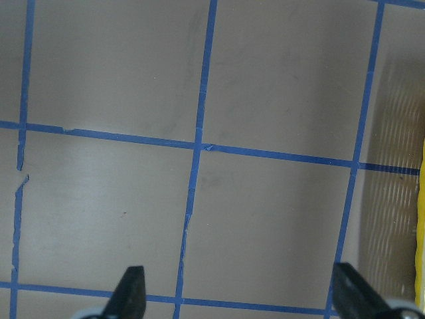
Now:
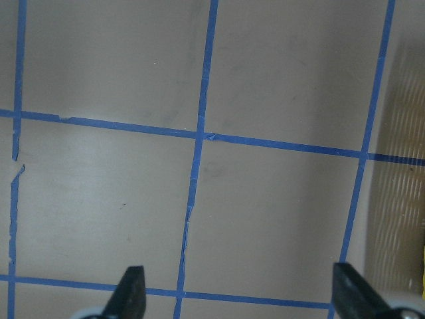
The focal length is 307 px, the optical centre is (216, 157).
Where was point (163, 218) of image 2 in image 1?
[162, 226]
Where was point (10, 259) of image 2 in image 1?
[13, 266]
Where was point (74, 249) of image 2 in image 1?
[75, 257]
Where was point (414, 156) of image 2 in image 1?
[404, 165]
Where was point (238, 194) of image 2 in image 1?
[234, 202]
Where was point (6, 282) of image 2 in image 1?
[9, 290]
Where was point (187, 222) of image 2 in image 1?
[185, 230]
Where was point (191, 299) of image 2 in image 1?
[189, 305]
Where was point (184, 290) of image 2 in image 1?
[183, 296]
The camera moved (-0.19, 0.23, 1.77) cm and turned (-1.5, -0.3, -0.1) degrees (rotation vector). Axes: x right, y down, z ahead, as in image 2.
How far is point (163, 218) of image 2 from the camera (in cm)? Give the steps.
Same point in image 1: (162, 226)
Lens distortion: small
With the camera's turn undone = (162, 226) rotated by (1.5, 0.3, 0.1) degrees = (164, 217)
Shift in x = 164 − 163 = 1 px, too small to triangulate
Depth ≈ 44.2 cm
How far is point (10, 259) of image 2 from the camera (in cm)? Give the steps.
Same point in image 1: (13, 266)
Lens distortion: small
With the camera's turn undone = (13, 266) rotated by (1.5, 0.3, 0.1) degrees = (17, 256)
Shift in x = 17 − 10 = 7 px, too small to triangulate
Depth ≈ 44.0 cm
